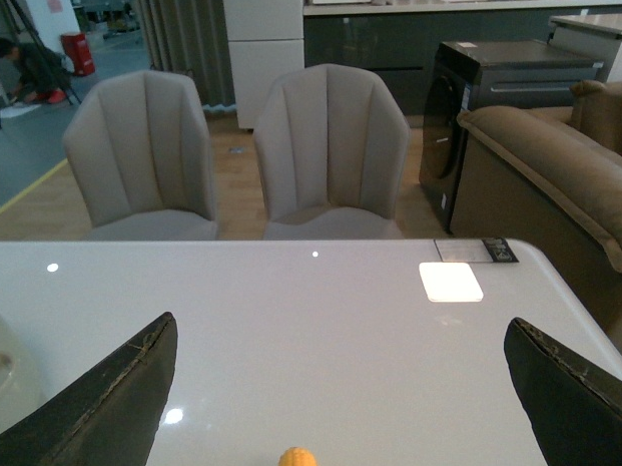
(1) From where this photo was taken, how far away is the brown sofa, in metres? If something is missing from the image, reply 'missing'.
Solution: 1.214 meters.
